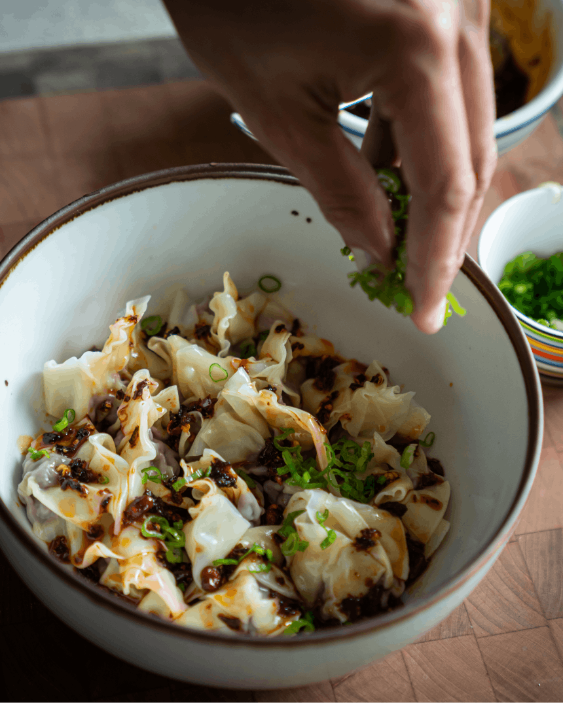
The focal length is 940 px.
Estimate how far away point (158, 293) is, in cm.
38.9
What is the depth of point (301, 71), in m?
0.234
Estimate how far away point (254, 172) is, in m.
0.360
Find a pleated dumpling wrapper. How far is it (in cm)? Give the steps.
Position in the image: (346, 553)
Endpoints: (287, 505), (400, 594)
Span in the image = √((400 - 287)² + (594 - 505)²) = 144 px
Real span ≈ 4.8 cm
Distance = focal length · real span / span in the image = 940 · 4.8 / 144 = 31.3 cm
